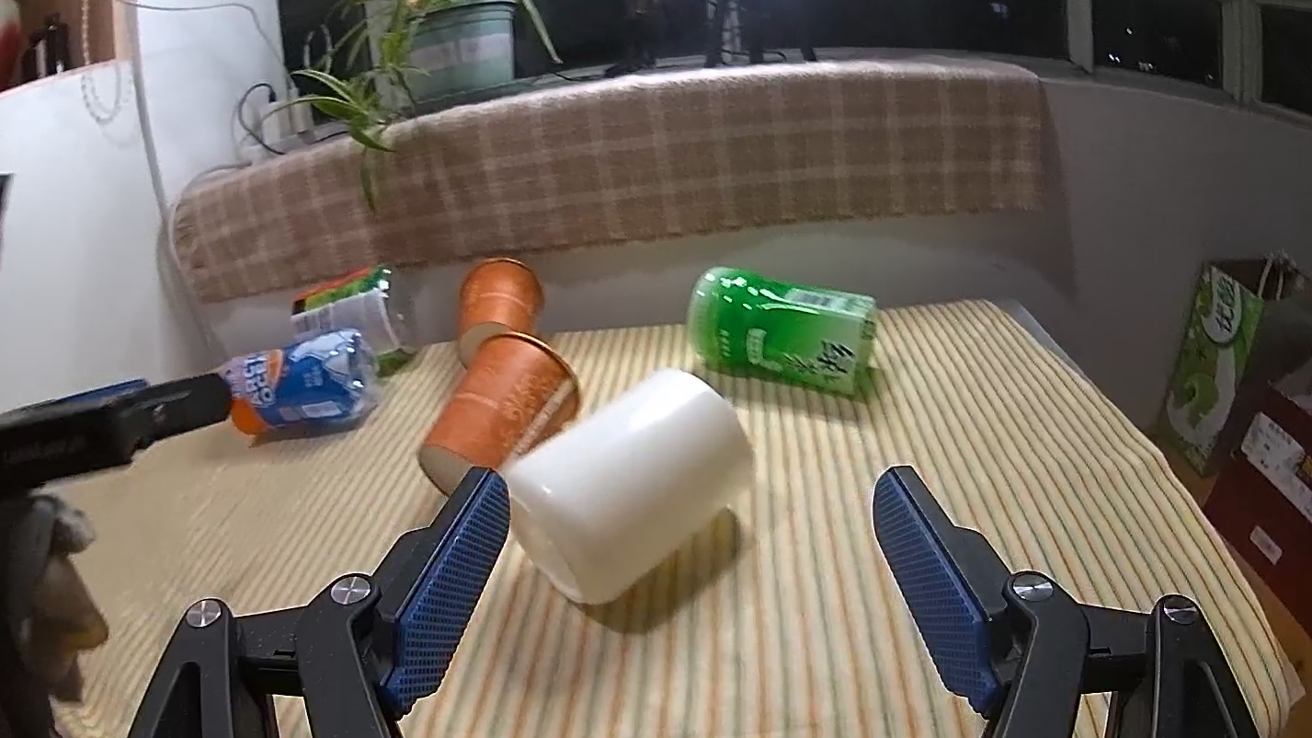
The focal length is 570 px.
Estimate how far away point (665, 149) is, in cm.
43.8
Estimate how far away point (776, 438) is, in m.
0.322
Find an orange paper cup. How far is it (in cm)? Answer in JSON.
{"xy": [516, 397], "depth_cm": 28.8}
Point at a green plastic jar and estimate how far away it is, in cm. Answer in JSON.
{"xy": [760, 327], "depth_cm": 35.3}
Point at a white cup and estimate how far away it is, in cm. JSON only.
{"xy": [608, 497], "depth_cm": 20.5}
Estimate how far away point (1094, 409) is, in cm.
29.1
